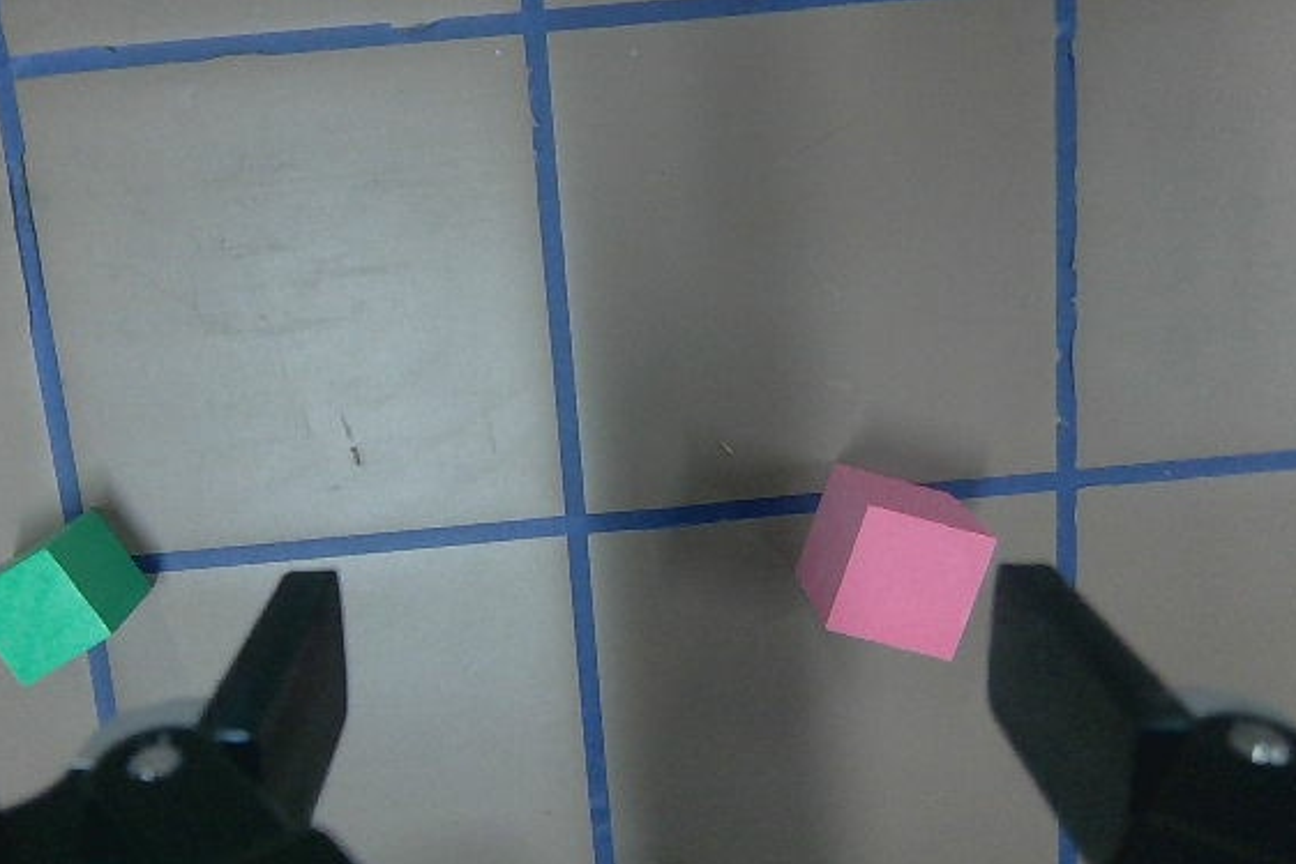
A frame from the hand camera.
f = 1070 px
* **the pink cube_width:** 8 centimetres.
